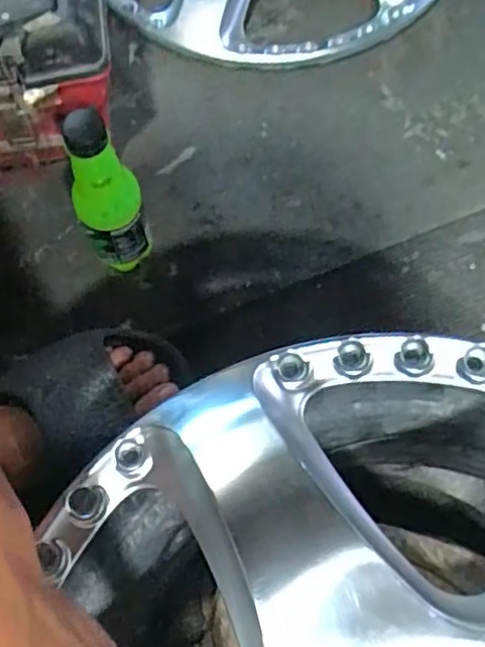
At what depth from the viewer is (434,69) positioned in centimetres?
69.1

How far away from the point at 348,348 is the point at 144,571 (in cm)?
18.8

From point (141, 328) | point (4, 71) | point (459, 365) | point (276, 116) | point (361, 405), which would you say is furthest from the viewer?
point (276, 116)

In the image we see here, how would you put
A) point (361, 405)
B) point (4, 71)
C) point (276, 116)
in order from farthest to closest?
point (276, 116) > point (4, 71) > point (361, 405)

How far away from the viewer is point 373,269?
2.051 ft

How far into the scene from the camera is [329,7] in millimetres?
698

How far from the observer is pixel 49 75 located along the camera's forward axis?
47.5 centimetres

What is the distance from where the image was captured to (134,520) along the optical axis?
400 millimetres

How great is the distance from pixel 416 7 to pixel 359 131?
0.141 m

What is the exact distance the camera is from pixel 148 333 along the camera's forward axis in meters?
0.575

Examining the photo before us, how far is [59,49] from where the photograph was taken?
45.8cm

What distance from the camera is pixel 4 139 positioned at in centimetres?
56.6

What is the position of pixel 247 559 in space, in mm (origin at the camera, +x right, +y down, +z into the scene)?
(2, 134, 372)

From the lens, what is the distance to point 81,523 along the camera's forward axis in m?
0.329

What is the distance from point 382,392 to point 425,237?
0.849ft

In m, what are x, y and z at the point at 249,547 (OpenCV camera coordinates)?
(0.003, 0.128, 0.374)

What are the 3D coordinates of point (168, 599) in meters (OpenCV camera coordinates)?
(-0.047, 0.171, 0.402)

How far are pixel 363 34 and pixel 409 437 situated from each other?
44.5 cm

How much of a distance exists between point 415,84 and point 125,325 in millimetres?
389

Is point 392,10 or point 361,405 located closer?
point 361,405

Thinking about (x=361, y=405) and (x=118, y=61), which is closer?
(x=361, y=405)

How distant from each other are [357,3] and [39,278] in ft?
1.427

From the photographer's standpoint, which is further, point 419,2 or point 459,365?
point 419,2
